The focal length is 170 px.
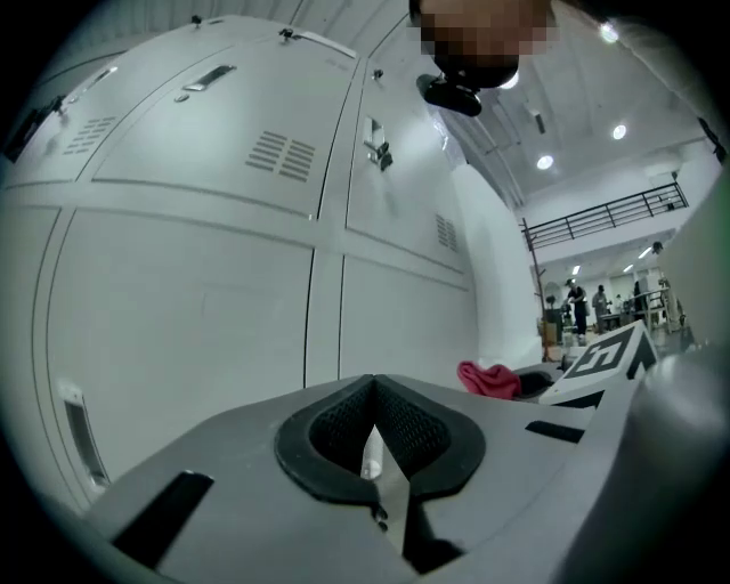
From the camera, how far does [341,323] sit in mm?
157

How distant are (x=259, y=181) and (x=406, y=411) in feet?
0.696

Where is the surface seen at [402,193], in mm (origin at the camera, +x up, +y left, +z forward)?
(152, -52, 246)

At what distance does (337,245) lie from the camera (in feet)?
0.550

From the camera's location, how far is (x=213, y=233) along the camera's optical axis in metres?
0.106

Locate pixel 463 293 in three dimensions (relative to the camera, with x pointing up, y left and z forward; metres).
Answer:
(-0.006, -0.174, 0.293)

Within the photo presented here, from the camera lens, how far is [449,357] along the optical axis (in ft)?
0.788

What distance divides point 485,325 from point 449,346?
134 mm

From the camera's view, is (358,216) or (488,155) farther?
(488,155)

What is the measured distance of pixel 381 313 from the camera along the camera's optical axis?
184 millimetres

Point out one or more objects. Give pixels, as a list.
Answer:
- red cloth (487, 378)

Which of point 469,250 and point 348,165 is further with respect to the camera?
point 469,250

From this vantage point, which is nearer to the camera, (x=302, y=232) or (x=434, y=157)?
(x=302, y=232)

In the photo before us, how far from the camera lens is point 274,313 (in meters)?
0.126

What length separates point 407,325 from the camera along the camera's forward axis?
202mm

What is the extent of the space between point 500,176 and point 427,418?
4944mm

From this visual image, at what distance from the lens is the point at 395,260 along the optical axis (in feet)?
0.686

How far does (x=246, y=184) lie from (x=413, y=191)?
24.7 centimetres
